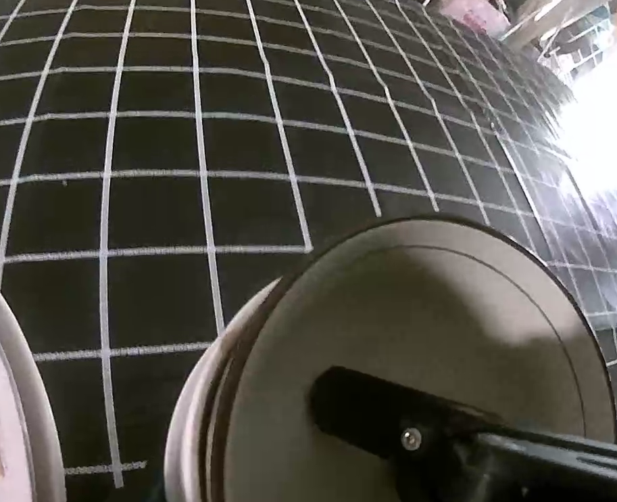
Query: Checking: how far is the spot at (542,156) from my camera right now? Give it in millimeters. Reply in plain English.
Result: The camera is separated from the spot at (542,156) by 359 mm.
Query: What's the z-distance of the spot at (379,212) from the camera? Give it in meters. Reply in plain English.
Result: From the lens, the spot at (379,212) is about 0.214 m away.
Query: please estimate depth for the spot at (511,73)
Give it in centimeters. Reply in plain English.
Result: From where the picture was taken, the spot at (511,73) is about 45.8 cm away.
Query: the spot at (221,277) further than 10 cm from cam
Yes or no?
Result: Yes
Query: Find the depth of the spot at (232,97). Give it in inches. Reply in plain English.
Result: The z-distance from the camera to the spot at (232,97) is 8.6 in.
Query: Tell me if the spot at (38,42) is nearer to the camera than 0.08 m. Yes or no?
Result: No
